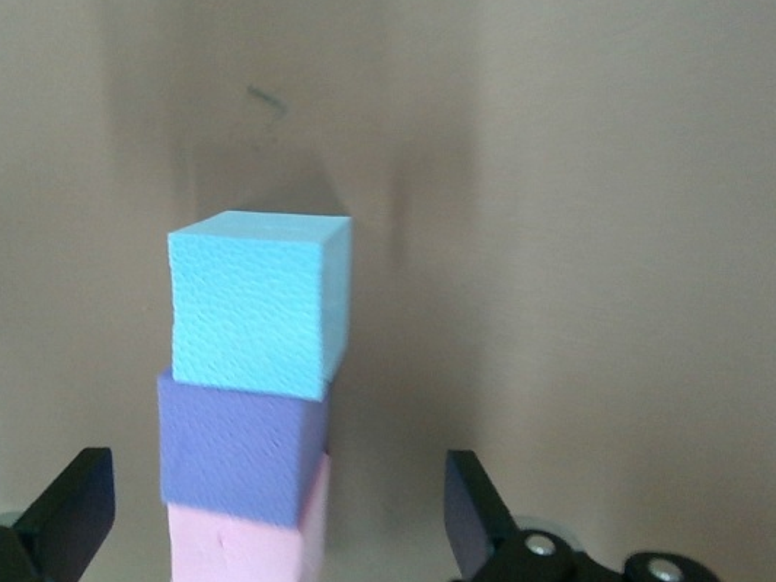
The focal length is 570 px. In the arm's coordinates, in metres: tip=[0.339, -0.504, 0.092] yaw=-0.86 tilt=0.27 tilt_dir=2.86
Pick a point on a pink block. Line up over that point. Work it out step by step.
Pink block: at (233, 565)
Where the gripper would land: (340, 357)
Error right in the image ~ -0.037 m
Error up in the image ~ -0.078 m
Image right, in the arm's axes = (cos(yaw), sin(yaw)) = (cos(-0.86), sin(-0.86)) = (0.652, -0.758)
Image up, in the arm's axes = (-sin(yaw), cos(yaw)) = (0.758, 0.652)
Move = error right * image right + error up * image up = -0.037 * (0.652, -0.758) + (-0.078) * (0.758, 0.652) = (-0.083, -0.023) m
New position = tip + move = (0.339, -0.504) + (-0.083, -0.023) = (0.256, -0.527) m
Length of the move = sqrt((-0.083)**2 + (-0.023)**2) = 0.086 m
Lined up before the move (within 0.02 m)? 0.086 >= 0.02, so no
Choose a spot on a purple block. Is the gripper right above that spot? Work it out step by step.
Purple block: at (240, 451)
Where the gripper would land: (340, 357)
Error right in the image ~ -0.030 m
Error up in the image ~ -0.023 m
Image right, in the arm's axes = (cos(yaw), sin(yaw)) = (cos(-0.86), sin(-0.86)) = (0.652, -0.758)
Image up, in the arm's axes = (-sin(yaw), cos(yaw)) = (0.758, 0.652)
Move = error right * image right + error up * image up = -0.030 * (0.652, -0.758) + (-0.023) * (0.758, 0.652) = (-0.037, 0.008) m
New position = tip + move = (0.339, -0.504) + (-0.037, 0.008) = (0.302, -0.496) m
Length of the move = sqrt((-0.037)**2 + 0.008**2) = 0.038 m
Lined up (within 0.02 m)? 0.038 >= 0.02, so no
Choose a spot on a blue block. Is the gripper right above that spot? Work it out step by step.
Blue block: at (259, 278)
Where the gripper would land: (340, 357)
Error right in the image ~ -0.019 m
Error up in the image ~ 0.049 m
Image right, in the arm's axes = (cos(yaw), sin(yaw)) = (cos(-0.86), sin(-0.86)) = (0.652, -0.758)
Image up, in the arm's axes = (-sin(yaw), cos(yaw)) = (0.758, 0.652)
Move = error right * image right + error up * image up = -0.019 * (0.652, -0.758) + 0.049 * (0.758, 0.652) = (0.025, 0.046) m
New position = tip + move = (0.339, -0.504) + (0.025, 0.046) = (0.364, -0.458) m
Length of the move = sqrt(0.025**2 + 0.046**2) = 0.052 m
Lined up (within 0.02 m)? 0.052 >= 0.02, so no
